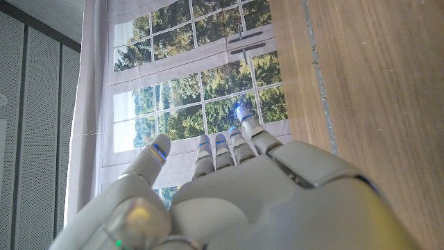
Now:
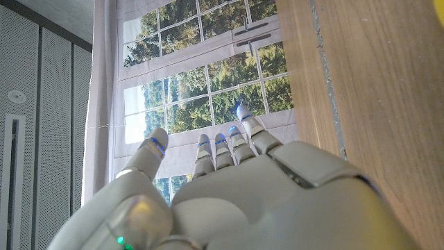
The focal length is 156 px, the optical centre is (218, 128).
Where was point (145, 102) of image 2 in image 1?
[135, 109]
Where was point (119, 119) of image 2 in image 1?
[108, 126]
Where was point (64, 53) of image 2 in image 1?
[52, 54]
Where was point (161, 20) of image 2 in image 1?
[154, 24]
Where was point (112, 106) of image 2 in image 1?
[101, 112]
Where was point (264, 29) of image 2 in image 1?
[259, 38]
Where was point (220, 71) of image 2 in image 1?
[214, 78]
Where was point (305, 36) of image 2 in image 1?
[300, 49]
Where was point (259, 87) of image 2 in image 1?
[253, 97]
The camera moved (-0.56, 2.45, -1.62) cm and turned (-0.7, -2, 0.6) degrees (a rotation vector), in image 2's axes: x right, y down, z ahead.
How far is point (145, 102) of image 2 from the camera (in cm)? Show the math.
In image 1: (135, 109)
Lens distortion: small
With the camera's turn undone = (135, 109) rotated by (0.7, 2, -0.6) degrees = (142, 108)
Shift in y = 108 - 102 = 6 px, too small to triangulate
Depth ≈ 66.8 cm
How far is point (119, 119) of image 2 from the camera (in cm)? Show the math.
In image 1: (108, 126)
Lens distortion: small
With the camera's turn undone = (108, 126) rotated by (0.7, 2, -0.6) degrees = (116, 125)
Shift in y = 125 - 119 = 6 px, too small to triangulate
Depth ≈ 68.7 cm
